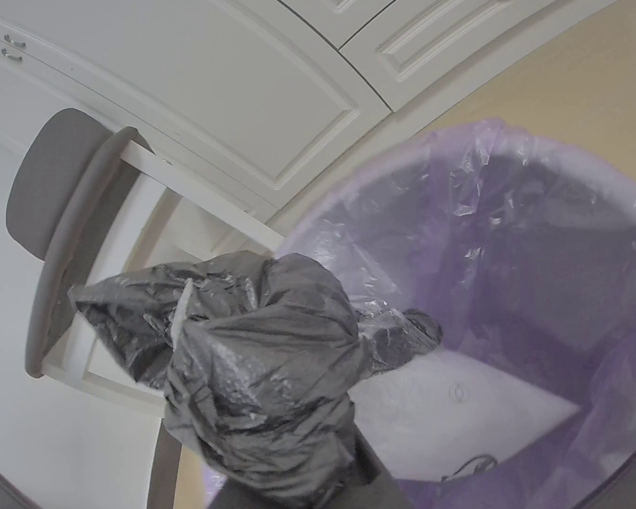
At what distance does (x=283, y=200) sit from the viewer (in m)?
0.685

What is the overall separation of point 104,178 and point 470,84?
69.5cm

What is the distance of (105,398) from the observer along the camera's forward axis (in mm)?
257

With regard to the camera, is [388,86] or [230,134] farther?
[230,134]

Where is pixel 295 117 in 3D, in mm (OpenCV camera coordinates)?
(-49, -311, 510)

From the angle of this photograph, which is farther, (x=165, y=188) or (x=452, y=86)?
(x=452, y=86)

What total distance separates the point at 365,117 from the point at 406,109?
3.82 inches

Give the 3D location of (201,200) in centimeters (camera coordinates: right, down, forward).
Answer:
(-14.7, -7.0, 28.5)

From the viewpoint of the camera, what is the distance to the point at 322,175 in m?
0.642

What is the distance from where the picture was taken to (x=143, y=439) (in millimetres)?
563

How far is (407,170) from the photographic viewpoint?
0.124 metres

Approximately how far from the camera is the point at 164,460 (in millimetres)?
567

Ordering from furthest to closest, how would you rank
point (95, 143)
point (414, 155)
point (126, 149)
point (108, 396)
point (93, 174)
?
point (95, 143) > point (108, 396) > point (126, 149) > point (93, 174) > point (414, 155)

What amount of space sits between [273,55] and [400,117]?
12.15 inches

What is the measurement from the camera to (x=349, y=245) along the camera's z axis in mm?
155

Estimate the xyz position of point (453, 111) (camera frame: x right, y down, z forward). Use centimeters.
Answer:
(31.2, -32.8, 47.4)

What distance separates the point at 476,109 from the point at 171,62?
0.654m

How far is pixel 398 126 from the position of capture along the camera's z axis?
53.2cm

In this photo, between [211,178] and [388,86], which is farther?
[211,178]

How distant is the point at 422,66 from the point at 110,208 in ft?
1.975

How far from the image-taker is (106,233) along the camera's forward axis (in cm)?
23.4

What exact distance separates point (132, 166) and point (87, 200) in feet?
0.224

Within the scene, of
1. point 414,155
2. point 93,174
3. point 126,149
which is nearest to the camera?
point 414,155
